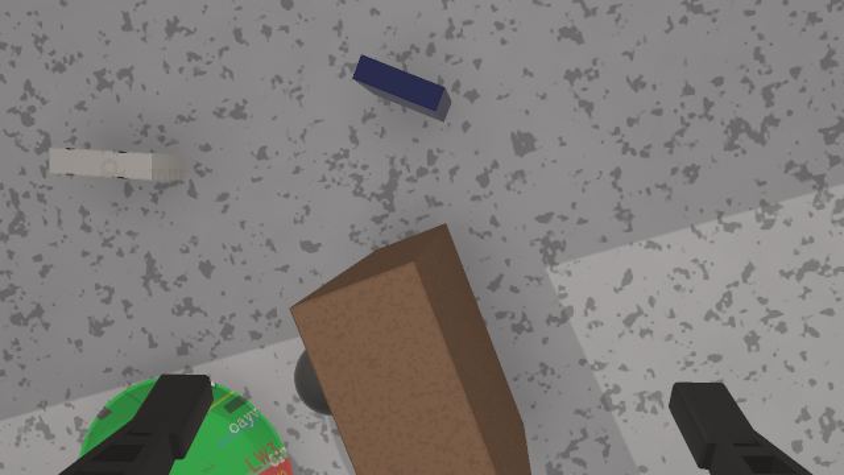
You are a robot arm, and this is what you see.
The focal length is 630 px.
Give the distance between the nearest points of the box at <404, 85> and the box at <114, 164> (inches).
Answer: 4.6
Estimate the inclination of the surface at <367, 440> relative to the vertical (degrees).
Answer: 90
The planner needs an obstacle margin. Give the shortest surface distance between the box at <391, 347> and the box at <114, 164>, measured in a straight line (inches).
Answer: 4.7
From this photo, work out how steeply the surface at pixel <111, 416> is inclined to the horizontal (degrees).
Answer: 28
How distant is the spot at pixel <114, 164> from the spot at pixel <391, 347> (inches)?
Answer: 8.5
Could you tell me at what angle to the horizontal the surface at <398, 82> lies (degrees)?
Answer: 0
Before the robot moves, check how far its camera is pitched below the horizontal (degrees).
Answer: 82
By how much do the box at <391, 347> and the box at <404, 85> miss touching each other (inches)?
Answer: 2.2
